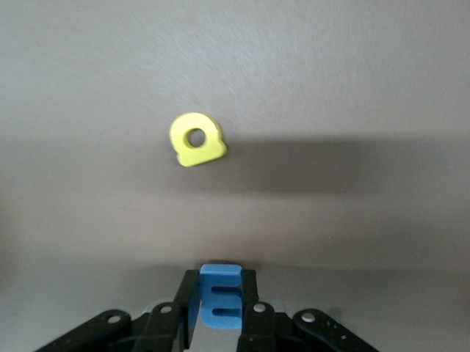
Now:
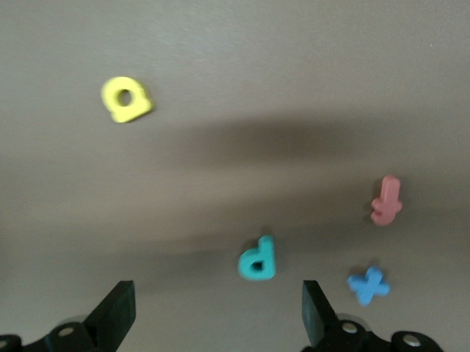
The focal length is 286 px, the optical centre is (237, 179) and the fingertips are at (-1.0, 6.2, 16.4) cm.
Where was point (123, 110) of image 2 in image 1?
[192, 152]
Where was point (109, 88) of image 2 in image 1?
[179, 126]
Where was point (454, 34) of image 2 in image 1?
out of view
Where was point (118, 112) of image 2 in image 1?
[187, 154]
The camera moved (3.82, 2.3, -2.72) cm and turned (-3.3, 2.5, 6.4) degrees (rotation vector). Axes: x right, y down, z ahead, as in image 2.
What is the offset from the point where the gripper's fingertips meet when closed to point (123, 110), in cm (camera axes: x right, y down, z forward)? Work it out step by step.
In image 1: (192, 152)
Lens distortion: small
Without the rotation = (192, 152) rotated by (3.3, -2.5, -6.4) degrees = (175, 141)
Shift in x = 175 − 123 = 52 px
Pixels from centre = 175 − 237 = -62 px
Depth = (focal length × move right − pixels from centre × move ahead) / shift = (286 × 3.82 − (-62) × (-2.72)) / 52 = (1092.52 − 168.64) / 52 = 923.88 / 52 = 17.8 cm
Right of the camera = (x − centre x) × depth / focal length = (123 − 237) × 17.8 / 286 = -7.1 cm
Down from the camera = (y − centre y) × depth / focal length = (110 − 179) × 17.8 / 286 = -4.3 cm
From the fingertips = (right, down, depth) − fingertips = (-7.1, -4.3, 17.8) − (-1.0, 6.2, 16.4) = (-6.1, -10.5, 1.4) cm
Would the fingertips close on that exact spot? no
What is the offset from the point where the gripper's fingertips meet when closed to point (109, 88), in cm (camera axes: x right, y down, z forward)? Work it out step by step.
In image 1: (179, 126)
Lens distortion: small
Without the rotation = (179, 126) rotated by (3.3, -2.5, -6.4) degrees = (159, 116)
Shift in x = 159 − 109 = 50 px
Pixels from centre = 159 − 237 = -78 px
Depth = (focal length × move right − pixels from centre × move ahead) / shift = (286 × 3.82 − (-78) × (-2.72)) / 50 = (1092.52 − 212.16) / 50 = 880.36 / 50 = 17.6 cm
Right of the camera ≈ -8.0 cm
Down from the camera ≈ -5.7 cm
From the fingertips = (right, down, depth) − fingertips = (-8.0, -5.7, 17.6) − (-1.0, 6.2, 16.4) = (-7.0, -11.9, 1.2) cm
Would the fingertips close on that exact spot? no
